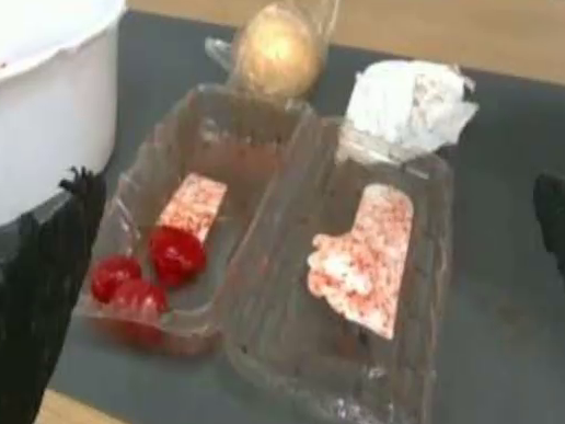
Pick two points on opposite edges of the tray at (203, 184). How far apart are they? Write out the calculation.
Real size ≈ 19.0 cm
Edges: (129, 343), (246, 93)
Apparent size = √((246 − 129)² + (343 − 93)²) = 276 px
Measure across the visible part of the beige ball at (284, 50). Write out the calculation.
Real size ≈ 7.9 cm
Edges: (234, 50), (323, 50)
Apparent size = 323 − 234 = 89 px
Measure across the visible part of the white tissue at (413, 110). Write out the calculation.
Real size ≈ 10.9 cm
Edges: (347, 110), (476, 110)
Apparent size = 476 − 347 = 129 px
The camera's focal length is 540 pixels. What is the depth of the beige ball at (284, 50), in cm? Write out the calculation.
Distance = focal length × real size ÷ apparent size = 540 × 7.9 ÷ 89 = 47.9 cm
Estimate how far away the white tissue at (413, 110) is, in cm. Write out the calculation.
Distance = focal length × real size ÷ apparent size = 540 × 10.9 ÷ 129 = 45.6 cm
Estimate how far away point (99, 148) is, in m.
0.392
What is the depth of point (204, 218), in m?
0.353
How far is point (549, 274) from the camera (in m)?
0.332
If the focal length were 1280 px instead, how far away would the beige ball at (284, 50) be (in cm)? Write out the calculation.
Distance = focal length × real size ÷ apparent size = 1280 × 7.9 ÷ 89 = 113.6 cm
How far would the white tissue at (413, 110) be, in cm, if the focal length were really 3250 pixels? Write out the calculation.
Distance = focal length × real size ÷ apparent size = 3250 × 10.9 ÷ 129 = 274.6 cm
